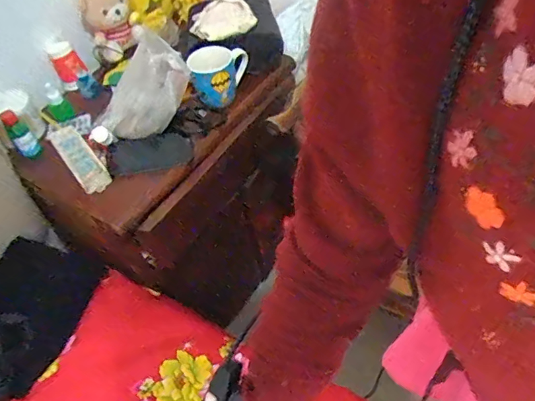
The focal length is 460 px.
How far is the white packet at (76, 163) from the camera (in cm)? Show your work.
Opposite edges: (58, 127), (103, 191)
Real span ≈ 15.3 cm
Span in pixels = √((103 − 58)² + (191 − 127)²) = 78 px
Distance = focal length × real span / span in pixels = 460 × 15.3 / 78 = 90.2 cm
